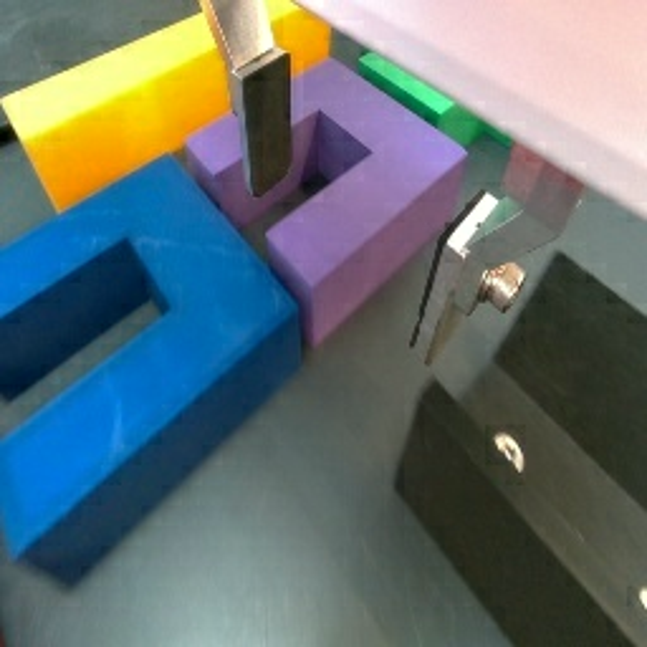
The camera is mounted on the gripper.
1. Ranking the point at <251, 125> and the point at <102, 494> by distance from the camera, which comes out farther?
The point at <251, 125>.
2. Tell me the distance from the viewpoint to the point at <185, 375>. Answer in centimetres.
About 13.1 centimetres.
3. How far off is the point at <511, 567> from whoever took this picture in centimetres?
About 10.2 centimetres.
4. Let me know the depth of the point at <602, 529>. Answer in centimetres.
About 12.9 centimetres.
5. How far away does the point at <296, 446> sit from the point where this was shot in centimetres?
About 15.1 centimetres.
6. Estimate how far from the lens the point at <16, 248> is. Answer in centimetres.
About 16.0 centimetres.
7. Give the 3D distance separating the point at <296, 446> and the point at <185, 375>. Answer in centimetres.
About 4.7 centimetres.
